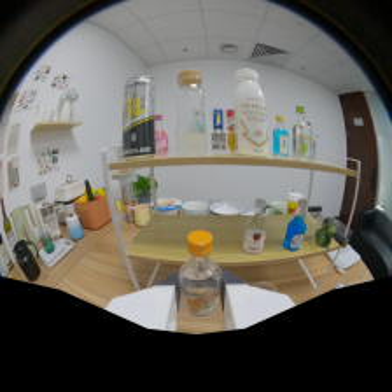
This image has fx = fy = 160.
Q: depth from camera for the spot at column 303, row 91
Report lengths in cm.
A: 146.7 cm
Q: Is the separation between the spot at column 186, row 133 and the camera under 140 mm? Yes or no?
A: No
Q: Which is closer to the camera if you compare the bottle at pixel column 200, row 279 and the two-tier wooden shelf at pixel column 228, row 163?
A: The bottle
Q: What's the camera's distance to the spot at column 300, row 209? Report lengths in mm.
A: 227 mm
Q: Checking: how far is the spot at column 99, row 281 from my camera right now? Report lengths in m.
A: 0.338 m
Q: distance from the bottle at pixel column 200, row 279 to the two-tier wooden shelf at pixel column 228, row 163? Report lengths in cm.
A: 14.2 cm
